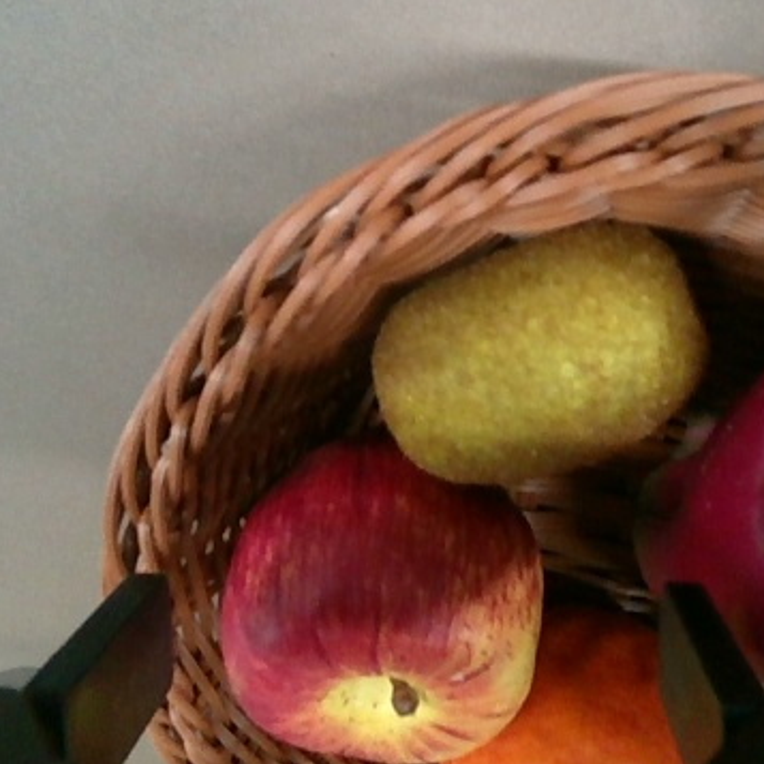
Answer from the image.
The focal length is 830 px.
* **remaining stroke from fingertips to the orange at (581, 750):** 17 millimetres
* **the orange at (581, 750) left or right of hand:** right
* **in-hand camera vertical offset from the tool axis to the apple at (382, 602):** up 7 millimetres
